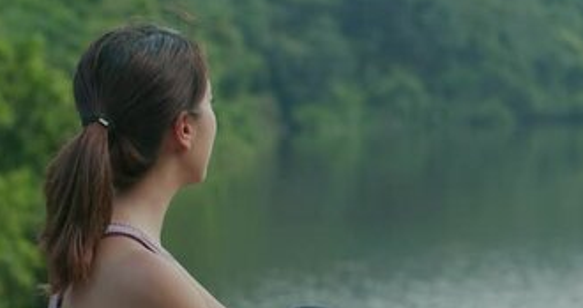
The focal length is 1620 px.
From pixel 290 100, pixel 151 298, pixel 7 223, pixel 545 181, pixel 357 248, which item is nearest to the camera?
pixel 151 298

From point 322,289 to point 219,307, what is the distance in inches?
954

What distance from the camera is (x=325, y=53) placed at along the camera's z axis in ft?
194

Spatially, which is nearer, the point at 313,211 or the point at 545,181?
the point at 313,211

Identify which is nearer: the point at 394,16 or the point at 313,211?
the point at 313,211

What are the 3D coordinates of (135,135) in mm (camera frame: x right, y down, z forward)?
(-220, -26, 2283)

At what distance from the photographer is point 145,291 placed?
216 centimetres

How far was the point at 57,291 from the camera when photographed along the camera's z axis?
2279 mm

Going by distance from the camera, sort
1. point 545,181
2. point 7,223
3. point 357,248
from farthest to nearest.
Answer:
point 545,181 > point 357,248 > point 7,223

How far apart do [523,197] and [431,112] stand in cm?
2370

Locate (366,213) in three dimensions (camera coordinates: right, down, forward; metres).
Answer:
(1.74, 1.37, 37.43)

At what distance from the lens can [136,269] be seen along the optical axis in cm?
217

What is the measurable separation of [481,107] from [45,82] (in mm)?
48310

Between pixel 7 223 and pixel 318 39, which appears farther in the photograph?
pixel 318 39

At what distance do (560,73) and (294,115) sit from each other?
15.7 meters

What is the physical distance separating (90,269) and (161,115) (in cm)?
24

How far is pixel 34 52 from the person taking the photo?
19.3m

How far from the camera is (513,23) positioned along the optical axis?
68039mm

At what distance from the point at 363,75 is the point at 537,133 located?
7.56 metres

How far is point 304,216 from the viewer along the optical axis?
35.8m

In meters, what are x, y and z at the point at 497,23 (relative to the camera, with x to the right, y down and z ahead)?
(8.55, -5.39, 67.54)

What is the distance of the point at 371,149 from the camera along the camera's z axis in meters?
54.4

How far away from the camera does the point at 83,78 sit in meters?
2.32
